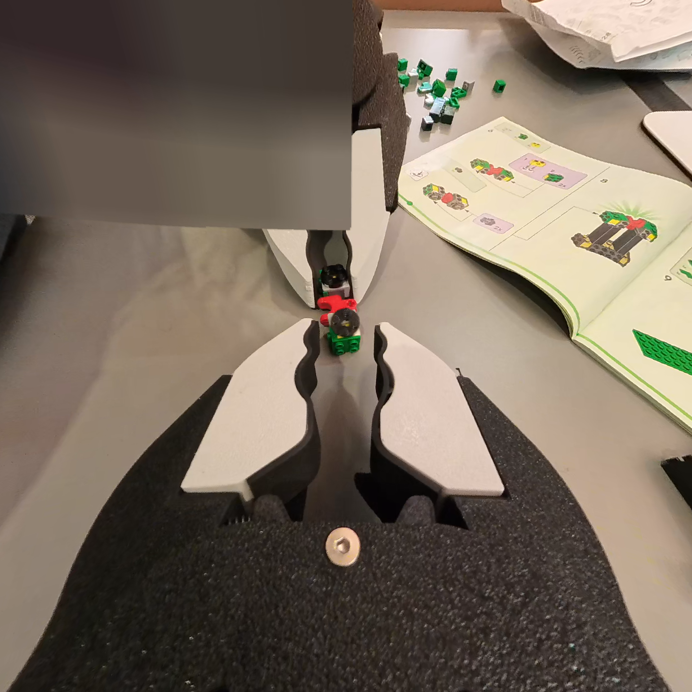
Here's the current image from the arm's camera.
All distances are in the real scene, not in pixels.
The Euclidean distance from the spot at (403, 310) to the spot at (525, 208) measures 0.138 meters.
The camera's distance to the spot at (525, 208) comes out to 0.227 meters.
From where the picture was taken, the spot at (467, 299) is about 0.193 meters away.
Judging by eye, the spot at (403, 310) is 0.189 meters from the camera.
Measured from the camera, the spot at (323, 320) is 0.169 meters away.
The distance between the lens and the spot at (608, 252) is 0.193 meters.
